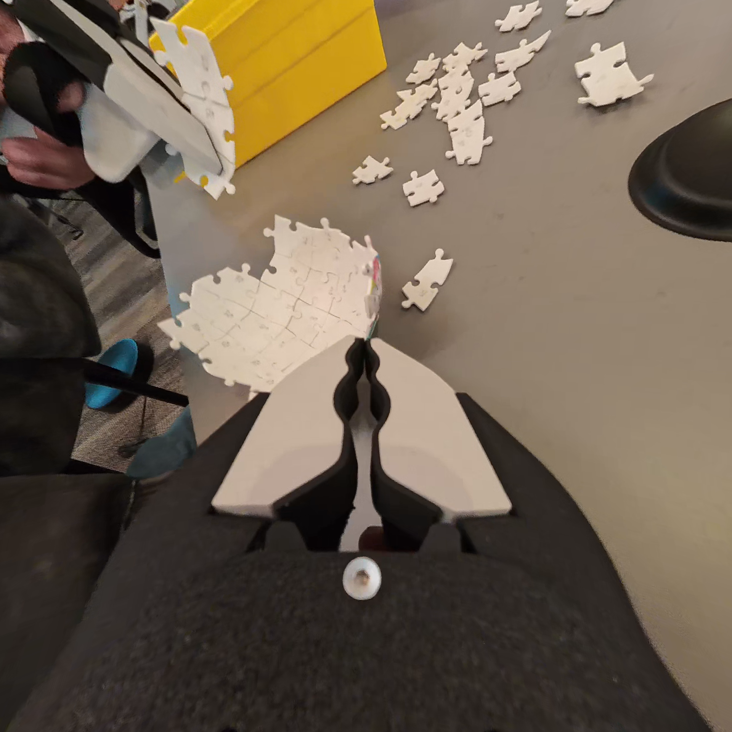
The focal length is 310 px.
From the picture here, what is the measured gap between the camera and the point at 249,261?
0.303 meters

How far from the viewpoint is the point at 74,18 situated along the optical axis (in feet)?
0.462

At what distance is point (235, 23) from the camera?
0.277m

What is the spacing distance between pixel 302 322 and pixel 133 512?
0.806 feet

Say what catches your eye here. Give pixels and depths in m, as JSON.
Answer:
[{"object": "yellow box", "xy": [301, 59], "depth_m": 0.310}, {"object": "grey table", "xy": [554, 356], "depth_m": 0.159}, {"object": "black dish", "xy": [689, 186], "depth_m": 0.151}, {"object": "partly built puzzle ball", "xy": [277, 305], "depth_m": 0.189}]

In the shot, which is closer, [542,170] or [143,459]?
[542,170]

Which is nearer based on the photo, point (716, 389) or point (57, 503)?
point (716, 389)

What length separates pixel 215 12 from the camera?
0.400m

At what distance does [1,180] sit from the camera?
0.196 metres

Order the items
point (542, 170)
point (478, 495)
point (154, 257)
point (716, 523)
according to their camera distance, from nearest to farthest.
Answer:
1. point (478, 495)
2. point (716, 523)
3. point (542, 170)
4. point (154, 257)

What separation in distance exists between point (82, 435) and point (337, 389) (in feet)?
6.554

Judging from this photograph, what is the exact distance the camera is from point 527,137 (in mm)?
221

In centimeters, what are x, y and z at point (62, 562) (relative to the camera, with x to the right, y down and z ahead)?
(-20.7, 13.4, 20.9)

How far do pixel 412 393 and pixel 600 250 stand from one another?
15.6 cm

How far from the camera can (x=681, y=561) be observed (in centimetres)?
11.4

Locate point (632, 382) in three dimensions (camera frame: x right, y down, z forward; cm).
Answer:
(12.3, 0.7, 14.1)

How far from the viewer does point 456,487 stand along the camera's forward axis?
6.7 centimetres

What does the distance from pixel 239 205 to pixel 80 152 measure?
0.564 feet
